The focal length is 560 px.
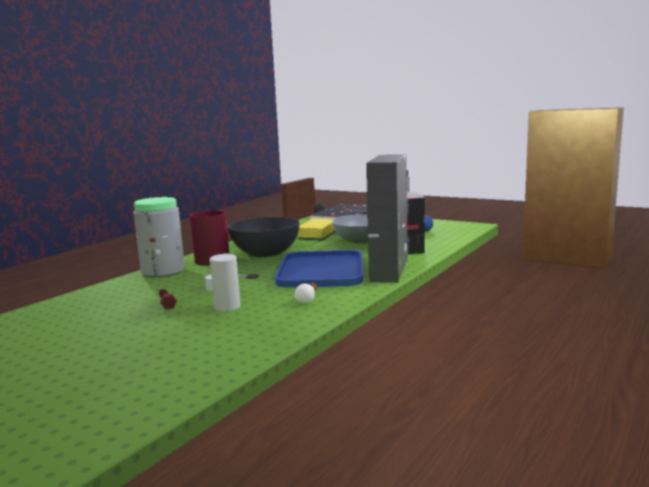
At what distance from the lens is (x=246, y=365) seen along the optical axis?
0.74 m

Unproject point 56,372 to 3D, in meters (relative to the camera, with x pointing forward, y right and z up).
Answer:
(0.749, -0.357, -0.172)

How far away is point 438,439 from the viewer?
5.650ft

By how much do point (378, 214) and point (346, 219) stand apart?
0.42 meters

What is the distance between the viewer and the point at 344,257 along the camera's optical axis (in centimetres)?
123.9

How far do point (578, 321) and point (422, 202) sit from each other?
170.8 centimetres

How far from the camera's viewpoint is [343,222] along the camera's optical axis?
144.1 centimetres

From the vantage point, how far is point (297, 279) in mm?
1095

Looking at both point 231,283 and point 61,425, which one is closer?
point 61,425

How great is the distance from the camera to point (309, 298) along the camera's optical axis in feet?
3.13

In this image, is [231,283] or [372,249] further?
[372,249]

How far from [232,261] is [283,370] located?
24.2 centimetres

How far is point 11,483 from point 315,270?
0.70m

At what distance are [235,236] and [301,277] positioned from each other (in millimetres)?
223

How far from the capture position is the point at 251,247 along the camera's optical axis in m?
1.24

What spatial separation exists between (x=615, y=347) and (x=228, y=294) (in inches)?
76.04

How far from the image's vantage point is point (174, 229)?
3.790 feet

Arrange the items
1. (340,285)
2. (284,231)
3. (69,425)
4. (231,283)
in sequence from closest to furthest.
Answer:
1. (69,425)
2. (231,283)
3. (340,285)
4. (284,231)

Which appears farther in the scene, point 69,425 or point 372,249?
point 372,249

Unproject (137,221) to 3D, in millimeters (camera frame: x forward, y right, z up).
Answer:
(1138, -378, 44)

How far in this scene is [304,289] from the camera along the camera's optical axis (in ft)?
3.12

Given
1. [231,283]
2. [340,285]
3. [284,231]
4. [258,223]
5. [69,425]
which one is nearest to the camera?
[69,425]

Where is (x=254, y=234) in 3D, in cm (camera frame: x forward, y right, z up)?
(122.3, -15.3, 1.9)
